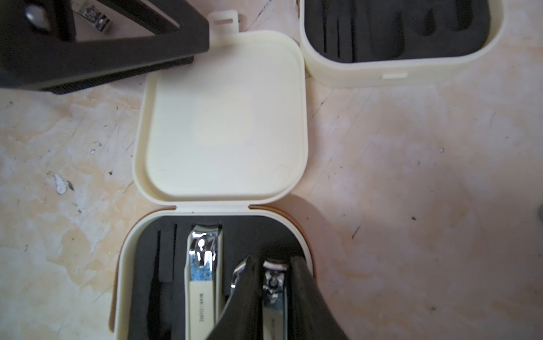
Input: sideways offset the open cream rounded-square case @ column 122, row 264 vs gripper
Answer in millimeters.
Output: Left: 93 mm.
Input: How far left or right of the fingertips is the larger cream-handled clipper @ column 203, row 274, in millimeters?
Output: Left: 39 mm.
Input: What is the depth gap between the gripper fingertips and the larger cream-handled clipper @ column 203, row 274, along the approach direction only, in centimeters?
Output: About 0.7 cm.
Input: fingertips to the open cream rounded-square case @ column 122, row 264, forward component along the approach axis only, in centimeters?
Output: About 1.7 cm.
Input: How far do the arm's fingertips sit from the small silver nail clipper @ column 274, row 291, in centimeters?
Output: About 0.6 cm.
